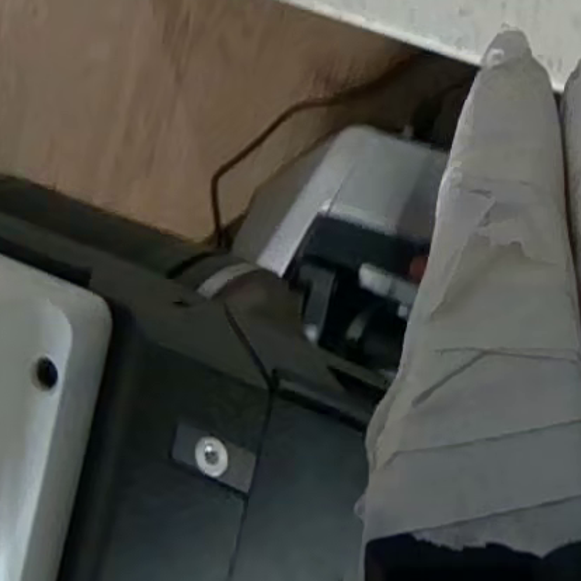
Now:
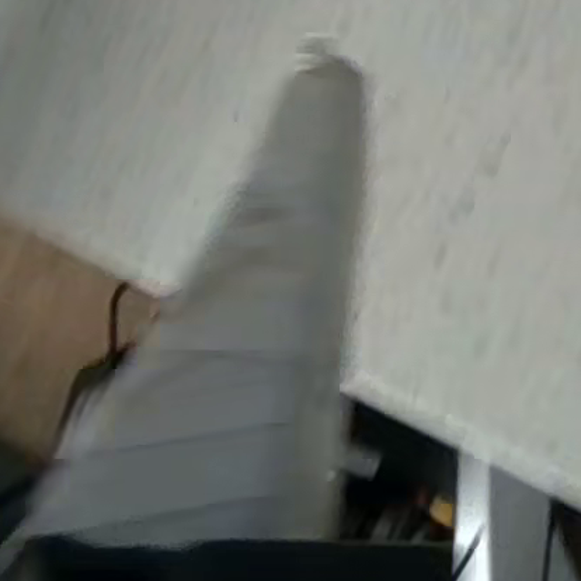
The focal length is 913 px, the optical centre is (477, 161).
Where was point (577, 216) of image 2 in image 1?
out of view
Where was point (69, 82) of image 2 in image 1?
out of view
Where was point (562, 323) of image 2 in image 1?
out of view
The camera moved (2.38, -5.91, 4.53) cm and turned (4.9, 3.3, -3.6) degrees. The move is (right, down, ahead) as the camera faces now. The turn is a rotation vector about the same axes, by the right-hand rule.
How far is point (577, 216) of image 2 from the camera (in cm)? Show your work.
Same point in image 1: out of view, so can't triangulate
Depth ≈ 20.7 cm
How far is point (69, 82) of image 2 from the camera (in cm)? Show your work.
Same point in image 1: out of view, so can't triangulate
Depth ≈ 24.9 cm
